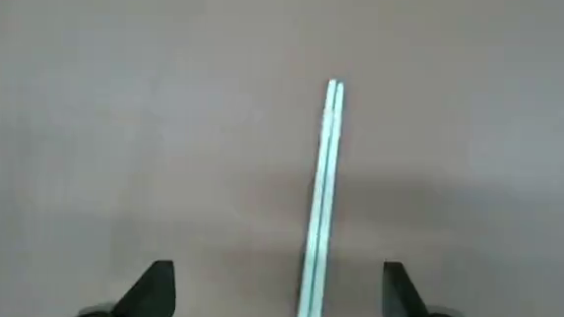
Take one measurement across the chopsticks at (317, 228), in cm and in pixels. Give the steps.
True span ≈ 1.6 cm
Edges: (307, 227), (330, 230)
Span in the image = sqrt((330 - 307)^2 + (230 - 227)^2) = 23 px
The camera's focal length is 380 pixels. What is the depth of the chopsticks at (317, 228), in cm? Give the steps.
Distance = focal length * true span / span in the image = 380 * 1.6 / 23 = 26.4 cm
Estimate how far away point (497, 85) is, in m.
0.26
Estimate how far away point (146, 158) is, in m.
0.25
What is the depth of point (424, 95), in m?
0.26
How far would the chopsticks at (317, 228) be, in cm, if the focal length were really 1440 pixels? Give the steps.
Distance = focal length * true span / span in the image = 1440 * 1.6 / 23 = 100.2 cm
